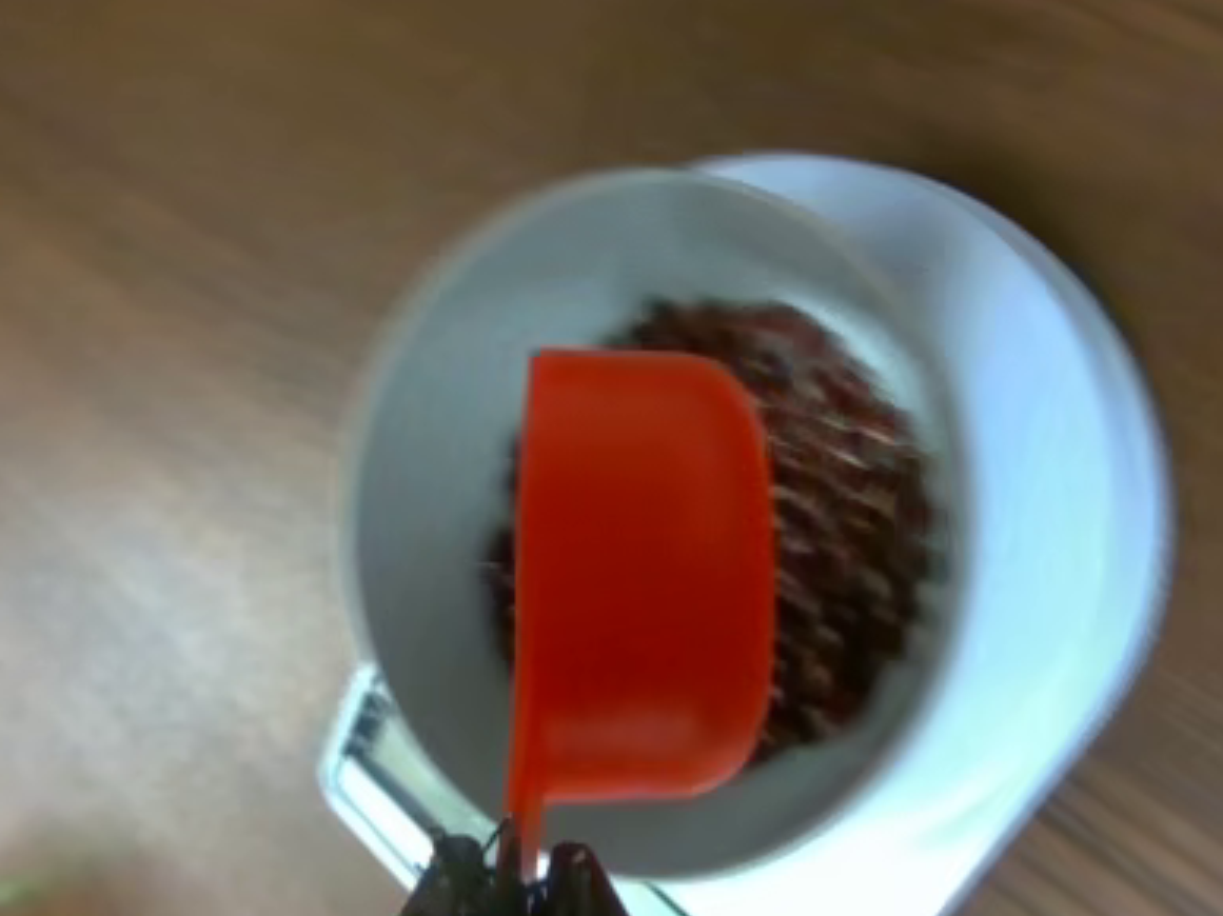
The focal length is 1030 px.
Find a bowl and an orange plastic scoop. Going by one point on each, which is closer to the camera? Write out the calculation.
Bowl: pixel (627, 238), depth: about 19.0 cm
Orange plastic scoop: pixel (643, 535), depth: about 13.0 cm
Depths: 13.0 < 19.0
Closer: orange plastic scoop
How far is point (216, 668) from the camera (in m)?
0.358
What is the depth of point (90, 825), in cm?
40.0
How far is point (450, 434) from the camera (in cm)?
21.7
